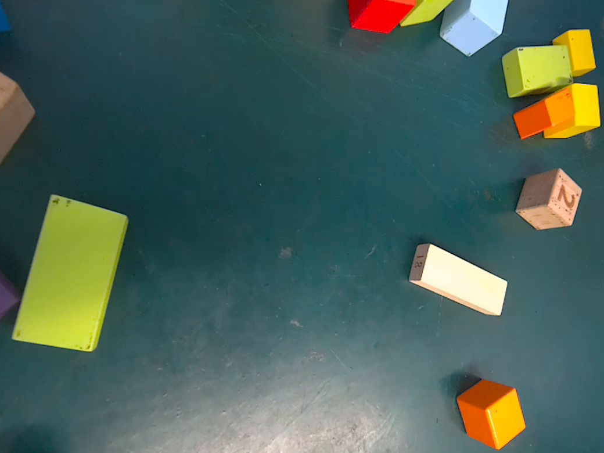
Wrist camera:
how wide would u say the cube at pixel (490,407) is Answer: Probably around 3.9 centimetres.
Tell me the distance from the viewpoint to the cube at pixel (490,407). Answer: 25.6 centimetres.
